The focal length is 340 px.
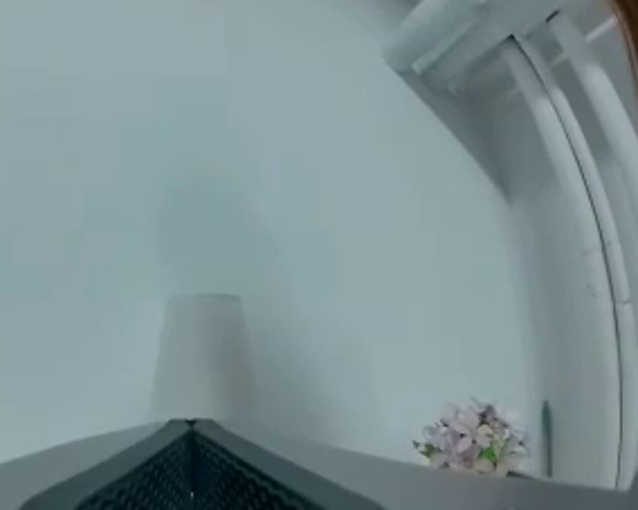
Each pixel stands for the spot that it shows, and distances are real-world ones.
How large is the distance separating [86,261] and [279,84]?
667 mm

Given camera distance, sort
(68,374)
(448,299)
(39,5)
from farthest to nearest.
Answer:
(448,299) → (39,5) → (68,374)

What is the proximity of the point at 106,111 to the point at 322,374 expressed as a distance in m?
0.701

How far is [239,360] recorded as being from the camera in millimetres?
429

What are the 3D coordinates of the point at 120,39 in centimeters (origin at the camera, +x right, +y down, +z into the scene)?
(-42.6, -52.7, 62.5)

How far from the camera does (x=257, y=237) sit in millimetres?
682

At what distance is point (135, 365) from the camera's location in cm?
48.0

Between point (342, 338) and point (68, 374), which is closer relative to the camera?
point (68, 374)

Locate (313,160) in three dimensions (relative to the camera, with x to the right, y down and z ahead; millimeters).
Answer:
(-8, -229, 833)

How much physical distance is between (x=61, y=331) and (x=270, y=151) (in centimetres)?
58.1

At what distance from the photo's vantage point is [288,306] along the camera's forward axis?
68.1 cm

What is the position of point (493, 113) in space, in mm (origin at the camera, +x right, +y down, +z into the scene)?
(774, -589, 1451)

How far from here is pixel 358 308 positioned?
2.573 ft

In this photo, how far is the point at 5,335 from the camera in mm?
363

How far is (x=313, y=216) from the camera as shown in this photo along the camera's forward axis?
781mm

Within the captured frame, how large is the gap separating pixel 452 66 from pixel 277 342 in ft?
4.090

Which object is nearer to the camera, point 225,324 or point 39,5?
point 225,324

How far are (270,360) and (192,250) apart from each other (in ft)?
0.844

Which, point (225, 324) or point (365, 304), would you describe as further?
point (365, 304)

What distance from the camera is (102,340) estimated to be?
0.457 m

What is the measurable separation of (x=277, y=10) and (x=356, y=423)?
46.32 inches

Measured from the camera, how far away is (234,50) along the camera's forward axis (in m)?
0.806

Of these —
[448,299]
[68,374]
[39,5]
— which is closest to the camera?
[68,374]
